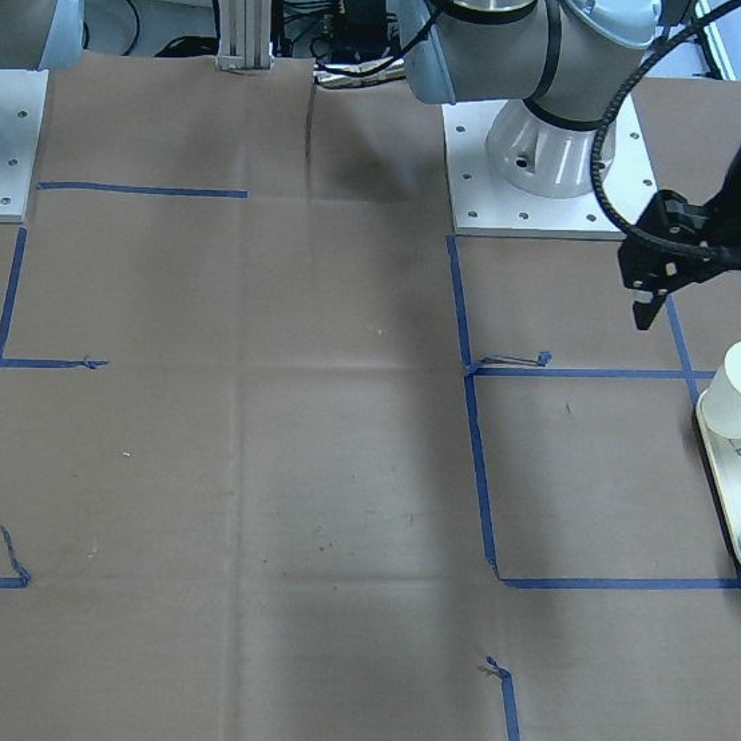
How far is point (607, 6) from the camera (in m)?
0.916
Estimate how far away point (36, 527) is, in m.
0.870
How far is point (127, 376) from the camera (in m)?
0.963
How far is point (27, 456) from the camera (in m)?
0.909
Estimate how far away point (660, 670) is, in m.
0.834
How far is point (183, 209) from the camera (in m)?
1.082
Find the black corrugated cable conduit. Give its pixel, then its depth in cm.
(638, 238), 55.6 cm
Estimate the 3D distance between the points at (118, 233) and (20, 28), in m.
0.226
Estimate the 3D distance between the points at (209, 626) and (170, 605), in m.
0.041
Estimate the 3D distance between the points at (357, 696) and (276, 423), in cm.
28.4
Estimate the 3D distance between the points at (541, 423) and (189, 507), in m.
0.367
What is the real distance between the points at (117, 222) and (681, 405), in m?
0.648
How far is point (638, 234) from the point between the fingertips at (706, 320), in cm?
10.2
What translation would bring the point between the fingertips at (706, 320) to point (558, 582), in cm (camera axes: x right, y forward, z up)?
-3.2, 25.1, -21.1
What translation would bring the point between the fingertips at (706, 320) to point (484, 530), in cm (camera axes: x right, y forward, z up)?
-9.6, 27.7, -16.5
